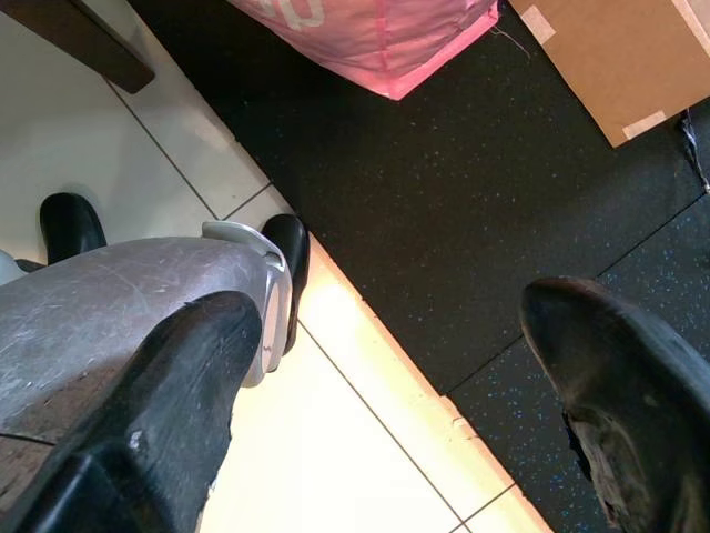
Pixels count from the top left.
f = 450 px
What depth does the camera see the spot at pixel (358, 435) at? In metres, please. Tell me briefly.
0.652 m or so.
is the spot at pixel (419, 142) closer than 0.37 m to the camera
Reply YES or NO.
NO
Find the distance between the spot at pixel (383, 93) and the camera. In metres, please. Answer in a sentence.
Its depth is about 0.522 m.
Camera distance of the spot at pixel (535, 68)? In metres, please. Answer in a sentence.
The depth is 0.583 m.
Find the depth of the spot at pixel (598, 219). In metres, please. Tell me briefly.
Roughly 0.600 m.
